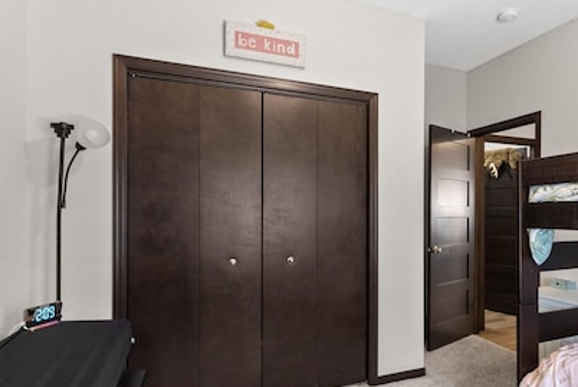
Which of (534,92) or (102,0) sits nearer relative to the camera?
(102,0)

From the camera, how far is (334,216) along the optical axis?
8.39 ft

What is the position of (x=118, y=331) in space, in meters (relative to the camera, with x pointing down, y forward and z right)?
(0.57, 1.62, -0.68)

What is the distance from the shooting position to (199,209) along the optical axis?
91.8 inches

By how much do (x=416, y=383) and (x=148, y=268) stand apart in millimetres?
1926

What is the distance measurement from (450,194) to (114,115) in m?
2.69

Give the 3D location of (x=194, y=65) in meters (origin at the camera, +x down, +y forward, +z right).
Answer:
(-0.72, 2.38, -0.51)

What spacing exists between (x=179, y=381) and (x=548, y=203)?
221cm

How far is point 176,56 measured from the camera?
7.74 ft

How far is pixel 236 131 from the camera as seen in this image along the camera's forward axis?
2.43 meters

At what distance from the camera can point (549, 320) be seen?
1.80 meters

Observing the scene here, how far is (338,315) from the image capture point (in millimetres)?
2512

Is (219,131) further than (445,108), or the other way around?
(445,108)

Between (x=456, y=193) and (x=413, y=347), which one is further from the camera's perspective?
(x=456, y=193)

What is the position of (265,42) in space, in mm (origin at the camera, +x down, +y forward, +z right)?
(-911, 2486, -116)

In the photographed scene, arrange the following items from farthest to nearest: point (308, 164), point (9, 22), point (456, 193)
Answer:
point (456, 193), point (308, 164), point (9, 22)

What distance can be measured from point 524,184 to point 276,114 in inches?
59.8

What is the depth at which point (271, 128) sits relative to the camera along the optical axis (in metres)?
2.49

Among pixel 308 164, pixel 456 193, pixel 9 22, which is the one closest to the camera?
pixel 9 22

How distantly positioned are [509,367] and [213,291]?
228 centimetres

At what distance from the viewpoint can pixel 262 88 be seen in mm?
2488

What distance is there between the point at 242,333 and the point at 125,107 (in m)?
1.44

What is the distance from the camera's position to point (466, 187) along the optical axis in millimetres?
3496
